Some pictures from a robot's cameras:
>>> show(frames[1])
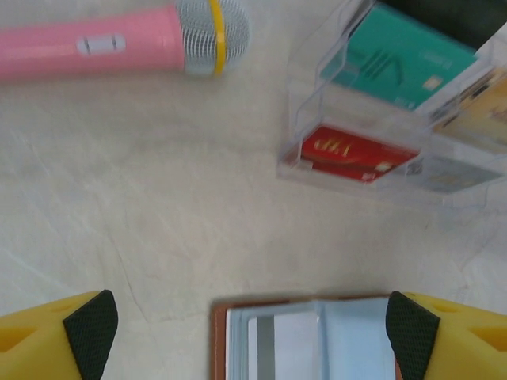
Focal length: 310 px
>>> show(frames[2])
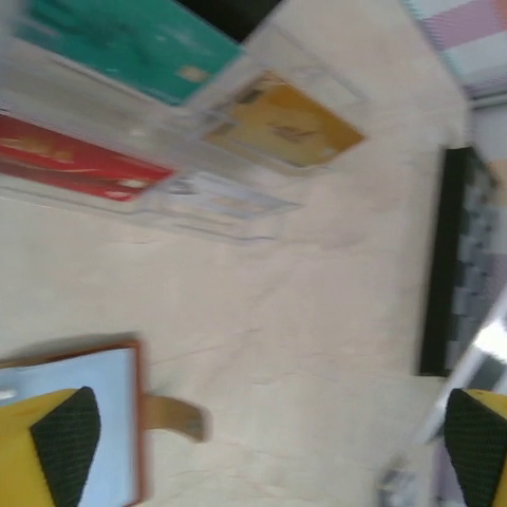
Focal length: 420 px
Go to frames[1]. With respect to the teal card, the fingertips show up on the left side of the frame.
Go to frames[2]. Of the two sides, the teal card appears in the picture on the left.
